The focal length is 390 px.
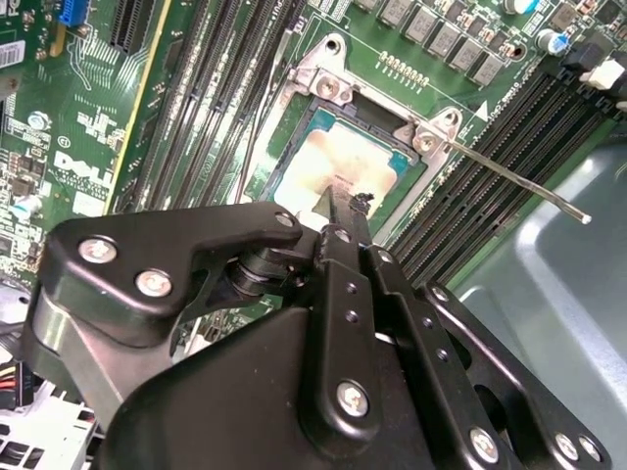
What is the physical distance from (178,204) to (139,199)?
17mm

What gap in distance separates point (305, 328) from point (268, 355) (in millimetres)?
13

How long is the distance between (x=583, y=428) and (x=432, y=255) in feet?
0.36

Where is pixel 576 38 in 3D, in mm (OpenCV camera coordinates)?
(97, -71, 140)

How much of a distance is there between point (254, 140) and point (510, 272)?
13.3 centimetres

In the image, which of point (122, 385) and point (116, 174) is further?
point (116, 174)

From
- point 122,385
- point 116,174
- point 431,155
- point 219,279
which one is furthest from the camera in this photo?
point 431,155

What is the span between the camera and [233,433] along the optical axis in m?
0.06

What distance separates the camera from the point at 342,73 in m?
0.15

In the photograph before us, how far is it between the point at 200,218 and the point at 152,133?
0.274 feet

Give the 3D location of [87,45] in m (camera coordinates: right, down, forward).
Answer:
(-0.084, -0.070, 0.144)

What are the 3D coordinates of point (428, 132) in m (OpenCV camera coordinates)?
(0.047, -0.041, 0.156)

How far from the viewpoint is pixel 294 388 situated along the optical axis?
0.07 m

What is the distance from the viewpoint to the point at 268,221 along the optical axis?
0.11 m

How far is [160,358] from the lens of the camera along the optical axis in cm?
6.8

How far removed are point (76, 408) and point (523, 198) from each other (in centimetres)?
28.2

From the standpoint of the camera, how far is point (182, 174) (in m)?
0.17

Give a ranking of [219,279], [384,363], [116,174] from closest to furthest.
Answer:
[384,363]
[219,279]
[116,174]

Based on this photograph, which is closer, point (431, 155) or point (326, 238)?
point (326, 238)

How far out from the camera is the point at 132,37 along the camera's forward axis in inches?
5.25

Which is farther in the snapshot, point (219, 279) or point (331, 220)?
point (331, 220)

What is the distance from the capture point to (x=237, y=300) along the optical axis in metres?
0.10

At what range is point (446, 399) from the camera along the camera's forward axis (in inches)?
2.84
